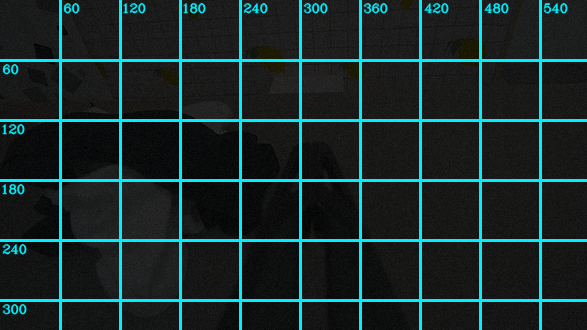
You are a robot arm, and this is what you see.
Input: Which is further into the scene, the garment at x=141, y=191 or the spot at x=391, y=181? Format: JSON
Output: {"answer": "spot at x=391, y=181"}
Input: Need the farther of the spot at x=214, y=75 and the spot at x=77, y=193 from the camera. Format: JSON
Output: {"answer": "spot at x=214, y=75"}
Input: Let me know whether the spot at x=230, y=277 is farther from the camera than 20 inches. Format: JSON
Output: {"answer": false}
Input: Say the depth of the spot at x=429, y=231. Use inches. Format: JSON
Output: {"answer_in": 10.2}
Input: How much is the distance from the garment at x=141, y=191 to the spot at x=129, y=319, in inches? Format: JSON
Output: {"answer_in": 3.8}
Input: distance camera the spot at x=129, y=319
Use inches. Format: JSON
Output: {"answer_in": 9.6}
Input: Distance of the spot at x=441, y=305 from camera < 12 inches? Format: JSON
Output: {"answer": true}
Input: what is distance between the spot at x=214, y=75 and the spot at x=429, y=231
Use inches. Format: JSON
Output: {"answer_in": 35.5}
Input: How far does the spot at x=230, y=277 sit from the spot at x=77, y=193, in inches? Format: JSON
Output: {"answer_in": 5.1}
